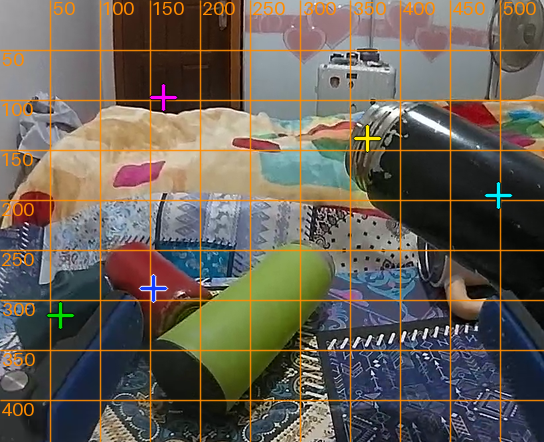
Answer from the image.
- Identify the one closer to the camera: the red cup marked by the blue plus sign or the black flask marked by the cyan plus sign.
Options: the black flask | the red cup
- the black flask
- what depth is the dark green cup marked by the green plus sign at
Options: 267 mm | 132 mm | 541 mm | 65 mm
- 267 mm
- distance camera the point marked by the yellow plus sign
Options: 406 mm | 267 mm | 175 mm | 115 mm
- 175 mm
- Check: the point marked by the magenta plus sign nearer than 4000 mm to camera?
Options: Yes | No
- Yes
